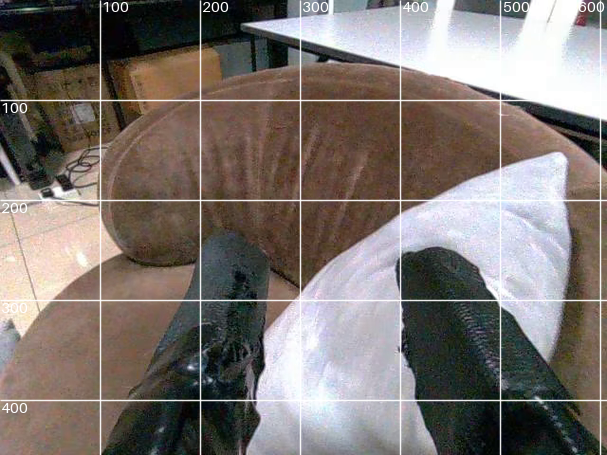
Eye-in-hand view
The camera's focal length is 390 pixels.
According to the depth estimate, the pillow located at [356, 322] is 22.8 centimeters from the camera.
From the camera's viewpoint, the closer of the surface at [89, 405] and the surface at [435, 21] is the surface at [89, 405].
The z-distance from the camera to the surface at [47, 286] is 122.0 centimeters.
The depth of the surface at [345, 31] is 89.5 centimeters.
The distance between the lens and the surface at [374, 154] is 54.9 centimeters.
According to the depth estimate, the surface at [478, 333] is 6.5 centimeters from the camera.
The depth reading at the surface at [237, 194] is 70.0 centimeters.
